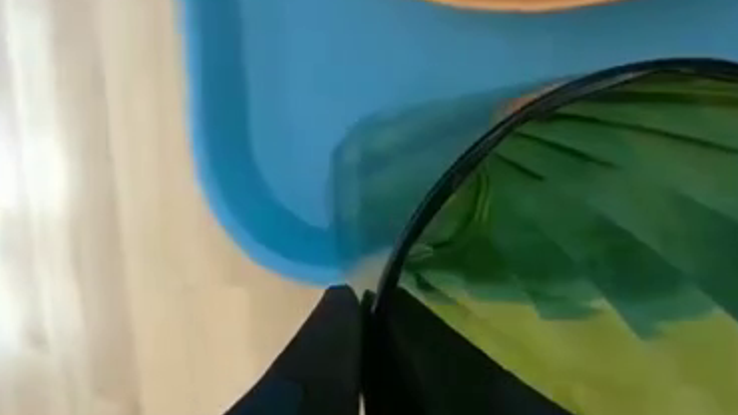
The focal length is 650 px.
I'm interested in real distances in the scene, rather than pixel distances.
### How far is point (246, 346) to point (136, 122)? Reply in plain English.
The estimated distance from point (136, 122) to point (246, 346) is 0.140 m.

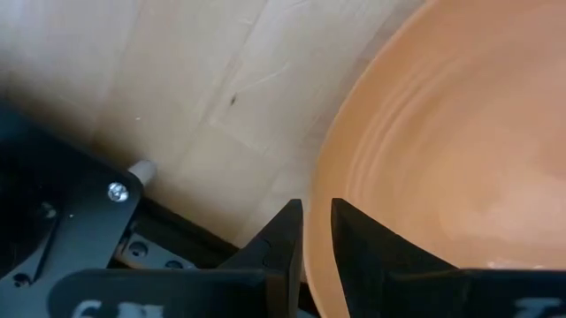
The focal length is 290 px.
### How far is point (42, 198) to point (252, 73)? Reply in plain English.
The estimated distance from point (252, 73) to point (42, 198) is 0.115 m.

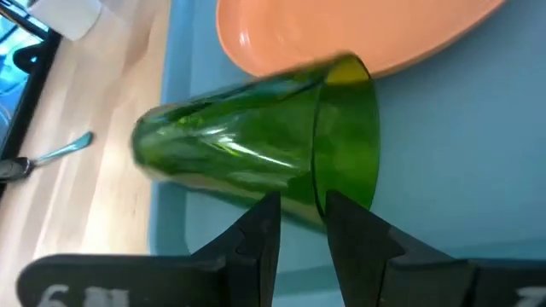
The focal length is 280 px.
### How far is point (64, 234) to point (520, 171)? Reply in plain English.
The estimated distance from point (520, 171) to point (64, 234) is 0.424 m.

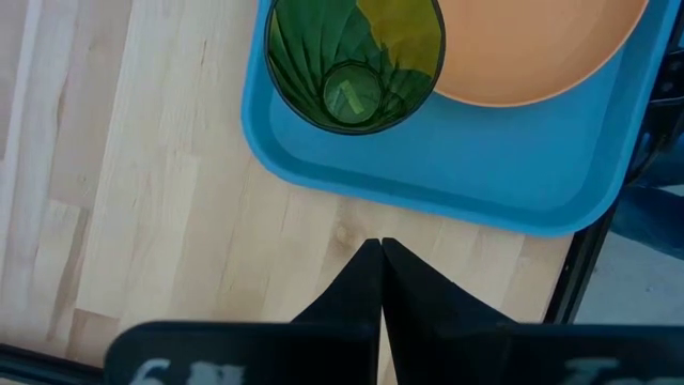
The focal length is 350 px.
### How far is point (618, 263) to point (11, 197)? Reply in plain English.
The estimated distance from point (11, 197) to point (618, 263) is 0.627 m.

